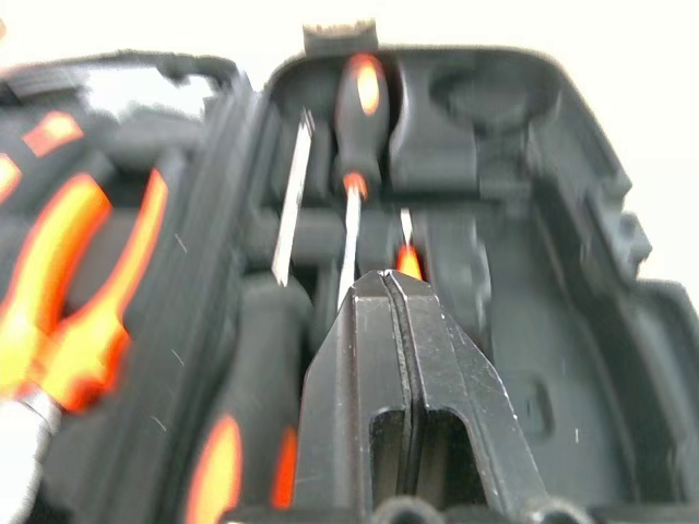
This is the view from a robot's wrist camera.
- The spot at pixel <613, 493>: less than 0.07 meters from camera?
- Nope.
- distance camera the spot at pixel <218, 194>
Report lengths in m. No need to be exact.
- That's 0.15 meters.
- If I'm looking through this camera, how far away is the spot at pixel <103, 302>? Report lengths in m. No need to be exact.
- It's roughly 0.13 meters from the lens.
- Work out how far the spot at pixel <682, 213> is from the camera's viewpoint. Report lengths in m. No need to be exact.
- Close to 0.17 meters.
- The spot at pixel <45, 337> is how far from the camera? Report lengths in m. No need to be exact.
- Its depth is about 0.12 meters.
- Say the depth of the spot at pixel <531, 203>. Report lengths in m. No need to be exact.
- Looks like 0.17 meters.
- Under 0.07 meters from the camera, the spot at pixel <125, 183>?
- Nope.
